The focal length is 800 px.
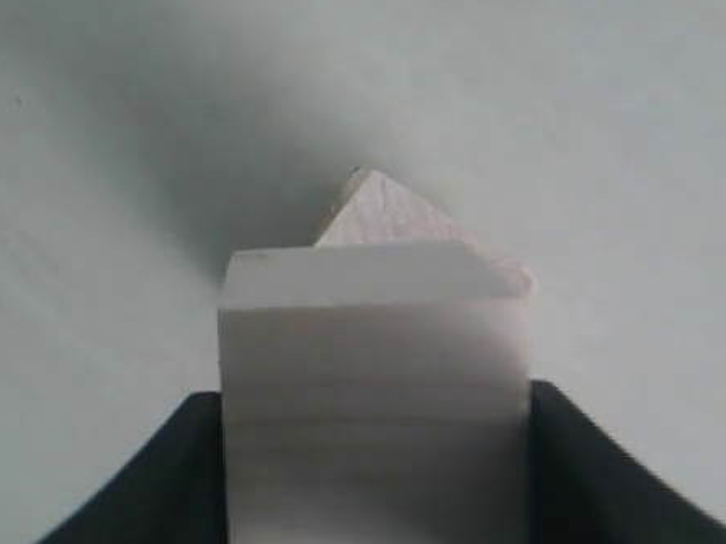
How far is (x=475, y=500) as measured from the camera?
0.11 m

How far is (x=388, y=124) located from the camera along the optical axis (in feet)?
1.26

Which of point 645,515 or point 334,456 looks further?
point 334,456

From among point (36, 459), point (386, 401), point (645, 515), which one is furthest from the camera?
point (36, 459)

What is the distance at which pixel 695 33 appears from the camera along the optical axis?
38.4 centimetres

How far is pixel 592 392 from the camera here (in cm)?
37.7

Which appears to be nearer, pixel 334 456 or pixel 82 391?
pixel 334 456

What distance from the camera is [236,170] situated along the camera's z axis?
0.38 meters

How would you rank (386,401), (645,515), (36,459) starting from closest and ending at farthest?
(645,515)
(386,401)
(36,459)

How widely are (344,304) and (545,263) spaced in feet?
0.95

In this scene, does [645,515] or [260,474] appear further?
[260,474]

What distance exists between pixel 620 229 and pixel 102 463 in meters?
0.26

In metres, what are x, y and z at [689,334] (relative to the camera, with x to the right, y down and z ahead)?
(0.151, 0.028, 0.378)

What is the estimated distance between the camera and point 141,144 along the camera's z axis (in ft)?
1.26

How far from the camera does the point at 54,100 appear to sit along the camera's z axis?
1.262ft

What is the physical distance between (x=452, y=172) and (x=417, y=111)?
0.110 feet

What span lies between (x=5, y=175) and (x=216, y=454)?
12.67 inches

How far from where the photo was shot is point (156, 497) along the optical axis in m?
0.09

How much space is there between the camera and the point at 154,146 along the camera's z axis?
383 millimetres

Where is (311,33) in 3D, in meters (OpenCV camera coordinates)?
(-0.025, -0.116, 0.385)

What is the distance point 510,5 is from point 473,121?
6.0 cm

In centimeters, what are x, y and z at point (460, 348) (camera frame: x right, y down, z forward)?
(1.3, 1.0, 10.6)

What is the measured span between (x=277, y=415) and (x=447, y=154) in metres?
0.29
